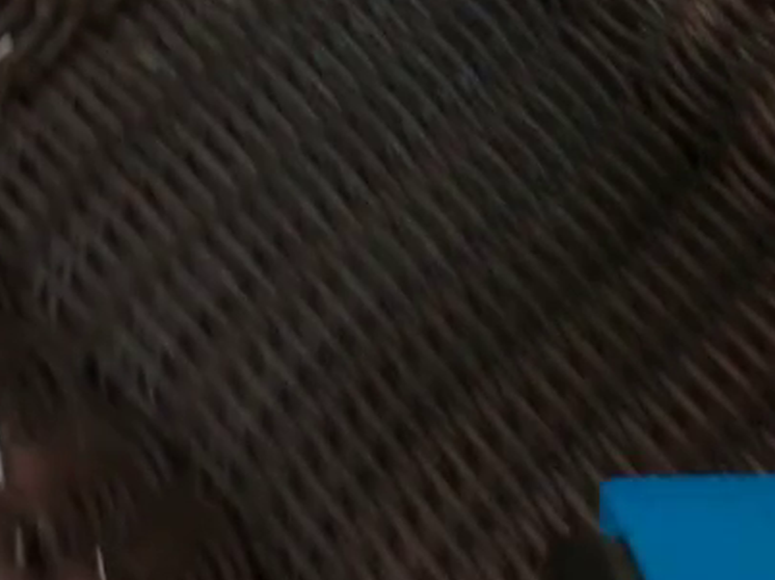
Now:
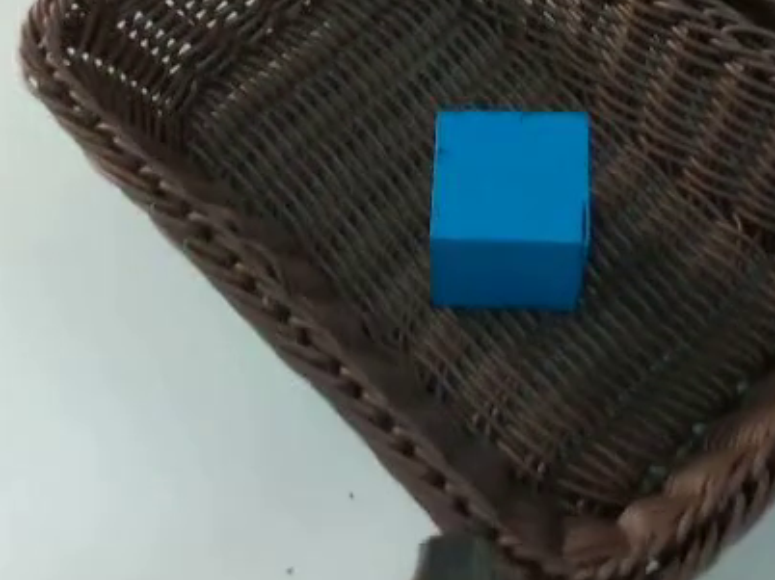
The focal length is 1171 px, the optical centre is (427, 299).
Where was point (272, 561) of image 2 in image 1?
out of view
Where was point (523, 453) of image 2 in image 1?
out of view
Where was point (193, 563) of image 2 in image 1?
out of view
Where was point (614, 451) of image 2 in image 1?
out of view
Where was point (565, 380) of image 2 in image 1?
out of view
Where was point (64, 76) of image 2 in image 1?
out of view
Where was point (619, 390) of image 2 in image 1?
out of view
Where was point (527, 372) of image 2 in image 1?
out of view
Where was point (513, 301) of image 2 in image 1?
out of view
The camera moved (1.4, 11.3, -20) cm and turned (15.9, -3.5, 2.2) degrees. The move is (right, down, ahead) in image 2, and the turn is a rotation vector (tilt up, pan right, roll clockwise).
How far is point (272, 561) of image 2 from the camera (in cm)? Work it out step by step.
Match in image 1: out of view, so can't triangulate
Depth by eye ≈ 38.4 cm
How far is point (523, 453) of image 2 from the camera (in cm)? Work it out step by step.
Match in image 1: out of view, so can't triangulate
Depth by eye ≈ 38.4 cm
